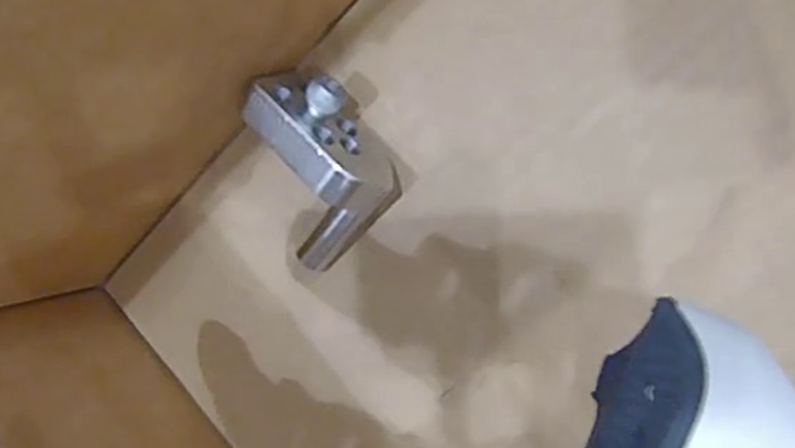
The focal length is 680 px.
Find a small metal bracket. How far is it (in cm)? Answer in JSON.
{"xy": [303, 118], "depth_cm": 17.1}
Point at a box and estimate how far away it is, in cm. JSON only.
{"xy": [644, 30], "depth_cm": 15.8}
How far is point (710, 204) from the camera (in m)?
0.160
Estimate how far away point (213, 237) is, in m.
0.210
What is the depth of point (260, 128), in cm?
17.4
